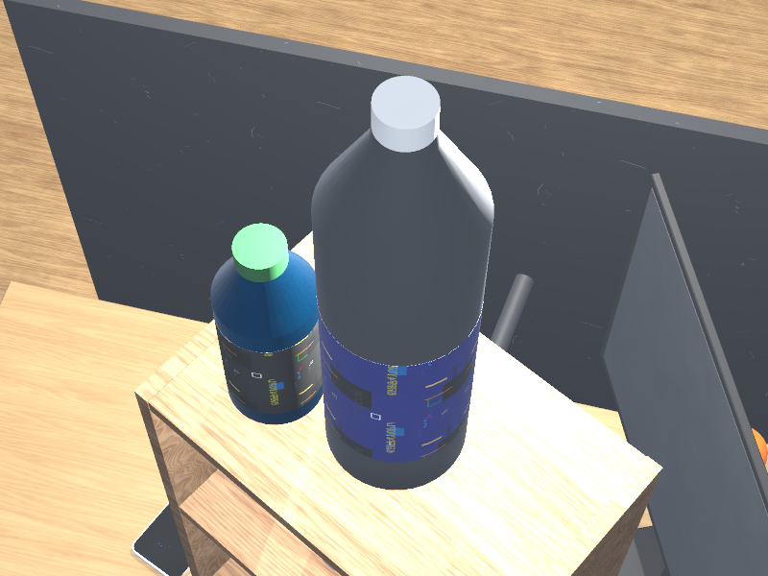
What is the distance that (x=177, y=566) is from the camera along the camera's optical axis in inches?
59.24

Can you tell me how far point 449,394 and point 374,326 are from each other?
95 mm

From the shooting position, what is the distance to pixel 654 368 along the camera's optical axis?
130.1cm

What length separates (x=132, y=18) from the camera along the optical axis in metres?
1.53

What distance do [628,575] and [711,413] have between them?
40.4 centimetres

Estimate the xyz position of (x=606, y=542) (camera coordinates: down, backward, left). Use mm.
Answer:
(156, -846, -136)

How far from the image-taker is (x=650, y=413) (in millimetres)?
1336

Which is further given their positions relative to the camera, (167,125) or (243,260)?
(167,125)

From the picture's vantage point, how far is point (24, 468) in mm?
1575

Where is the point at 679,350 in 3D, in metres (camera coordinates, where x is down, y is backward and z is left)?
(0.055, -1.217, -0.260)

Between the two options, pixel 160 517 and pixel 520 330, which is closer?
pixel 160 517

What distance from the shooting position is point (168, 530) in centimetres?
152.7

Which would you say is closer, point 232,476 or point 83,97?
point 232,476

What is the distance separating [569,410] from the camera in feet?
2.84

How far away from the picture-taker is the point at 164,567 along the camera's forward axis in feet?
4.93

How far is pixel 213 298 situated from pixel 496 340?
85.2 cm

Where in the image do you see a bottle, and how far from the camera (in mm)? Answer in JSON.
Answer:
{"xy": [399, 291], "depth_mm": 645}

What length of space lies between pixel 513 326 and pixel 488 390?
74.1cm
